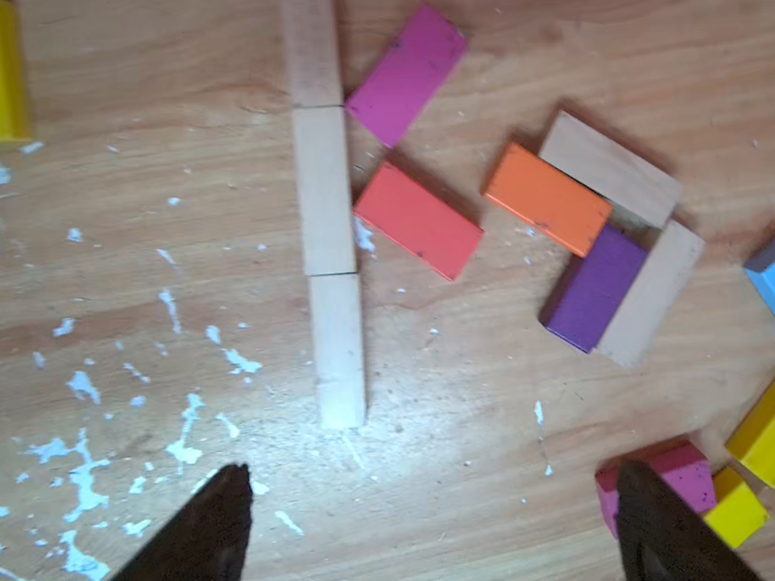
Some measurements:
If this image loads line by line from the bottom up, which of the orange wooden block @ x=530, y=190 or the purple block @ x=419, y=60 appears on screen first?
the orange wooden block
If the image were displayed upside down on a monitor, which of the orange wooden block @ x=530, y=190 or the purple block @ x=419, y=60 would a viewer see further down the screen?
the purple block
